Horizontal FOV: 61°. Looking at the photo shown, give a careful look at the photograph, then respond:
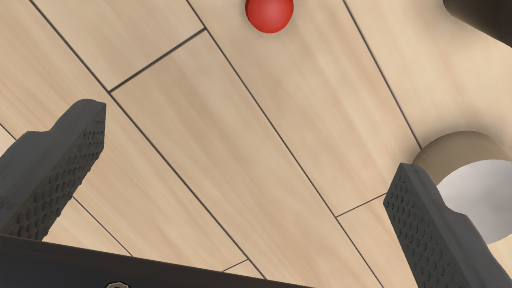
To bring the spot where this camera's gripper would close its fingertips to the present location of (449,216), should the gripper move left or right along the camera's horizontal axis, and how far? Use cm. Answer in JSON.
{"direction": "right", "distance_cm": 6.2}

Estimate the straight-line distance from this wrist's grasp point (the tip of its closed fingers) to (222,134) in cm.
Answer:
29.1

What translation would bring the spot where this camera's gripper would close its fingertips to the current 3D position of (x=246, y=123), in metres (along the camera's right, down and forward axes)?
(-0.009, -0.026, 0.282)

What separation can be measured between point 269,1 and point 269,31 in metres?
0.026

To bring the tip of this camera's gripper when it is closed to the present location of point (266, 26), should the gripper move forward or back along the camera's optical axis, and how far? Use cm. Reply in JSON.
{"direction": "forward", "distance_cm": 21.0}

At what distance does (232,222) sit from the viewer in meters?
0.507

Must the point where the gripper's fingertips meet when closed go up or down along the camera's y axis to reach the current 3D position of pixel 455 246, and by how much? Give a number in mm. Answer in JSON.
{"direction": "down", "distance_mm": 25}

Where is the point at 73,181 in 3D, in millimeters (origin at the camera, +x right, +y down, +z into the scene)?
(-57, 12, 134)

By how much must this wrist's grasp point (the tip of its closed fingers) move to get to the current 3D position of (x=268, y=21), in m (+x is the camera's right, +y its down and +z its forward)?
(0.012, -0.110, 0.208)

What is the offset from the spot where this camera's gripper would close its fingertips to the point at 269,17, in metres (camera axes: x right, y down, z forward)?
(0.013, -0.113, 0.206)

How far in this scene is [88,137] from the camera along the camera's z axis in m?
0.141

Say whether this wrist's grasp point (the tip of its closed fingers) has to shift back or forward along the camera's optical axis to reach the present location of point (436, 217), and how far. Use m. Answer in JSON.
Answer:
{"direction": "back", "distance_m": 0.030}

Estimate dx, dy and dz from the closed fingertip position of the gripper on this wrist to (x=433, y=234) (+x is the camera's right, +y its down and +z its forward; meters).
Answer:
(0.055, 0.023, -0.033)

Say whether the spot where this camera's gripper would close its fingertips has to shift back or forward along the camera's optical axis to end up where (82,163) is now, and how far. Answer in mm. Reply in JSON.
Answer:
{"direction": "back", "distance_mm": 24}

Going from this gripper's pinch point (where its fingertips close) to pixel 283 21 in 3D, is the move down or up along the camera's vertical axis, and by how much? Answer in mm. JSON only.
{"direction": "up", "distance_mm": 110}

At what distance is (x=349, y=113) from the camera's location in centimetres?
44.0

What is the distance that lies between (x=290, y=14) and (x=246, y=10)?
4.2cm

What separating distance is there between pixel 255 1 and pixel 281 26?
1.22 inches

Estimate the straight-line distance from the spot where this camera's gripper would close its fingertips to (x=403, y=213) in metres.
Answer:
0.059

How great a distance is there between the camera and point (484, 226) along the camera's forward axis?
0.430 meters
